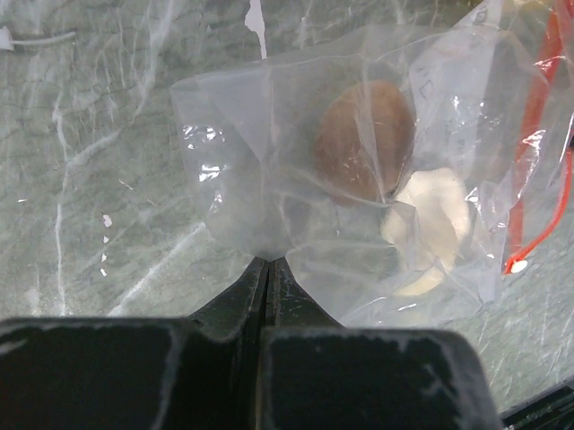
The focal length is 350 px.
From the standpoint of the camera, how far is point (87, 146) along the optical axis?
17.6 centimetres

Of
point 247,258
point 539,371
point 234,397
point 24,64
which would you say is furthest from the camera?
point 539,371

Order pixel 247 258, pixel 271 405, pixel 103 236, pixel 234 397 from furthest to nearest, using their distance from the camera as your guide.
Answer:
pixel 247 258 > pixel 103 236 > pixel 234 397 > pixel 271 405

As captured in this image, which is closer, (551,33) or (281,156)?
(281,156)

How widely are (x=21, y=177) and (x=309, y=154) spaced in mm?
147

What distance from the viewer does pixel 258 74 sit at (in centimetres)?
19.4

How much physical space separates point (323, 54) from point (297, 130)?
48 millimetres

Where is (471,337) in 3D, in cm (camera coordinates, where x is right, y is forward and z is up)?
(18.1, 34.1, -11.8)

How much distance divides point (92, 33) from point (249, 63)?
0.08 meters

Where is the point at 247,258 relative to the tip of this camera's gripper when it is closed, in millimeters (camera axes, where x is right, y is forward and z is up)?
(-26, 79, -8)

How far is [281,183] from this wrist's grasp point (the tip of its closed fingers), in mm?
60

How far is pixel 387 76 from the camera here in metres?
0.21

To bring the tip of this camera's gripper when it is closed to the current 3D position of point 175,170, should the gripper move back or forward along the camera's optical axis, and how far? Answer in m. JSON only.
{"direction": "forward", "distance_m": 0.046}

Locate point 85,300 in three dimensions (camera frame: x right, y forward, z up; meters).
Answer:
(-0.114, 0.198, -0.047)

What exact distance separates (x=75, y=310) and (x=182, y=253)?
67 mm

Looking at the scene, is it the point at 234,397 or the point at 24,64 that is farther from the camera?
the point at 24,64

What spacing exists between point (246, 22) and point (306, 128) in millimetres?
64

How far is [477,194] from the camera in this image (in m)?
0.25

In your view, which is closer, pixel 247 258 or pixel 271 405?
pixel 271 405

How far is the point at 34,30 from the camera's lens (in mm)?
155

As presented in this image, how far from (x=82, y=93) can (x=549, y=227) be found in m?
0.39

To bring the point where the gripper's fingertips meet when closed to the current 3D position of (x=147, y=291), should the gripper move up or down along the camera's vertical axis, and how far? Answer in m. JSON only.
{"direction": "down", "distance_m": 0.026}

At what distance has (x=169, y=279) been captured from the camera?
8.38 inches

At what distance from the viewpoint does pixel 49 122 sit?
6.60 inches

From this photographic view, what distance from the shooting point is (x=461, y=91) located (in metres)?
0.22

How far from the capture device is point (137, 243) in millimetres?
200

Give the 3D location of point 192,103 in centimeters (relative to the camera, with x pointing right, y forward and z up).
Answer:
(-5.0, 18.7, 6.1)
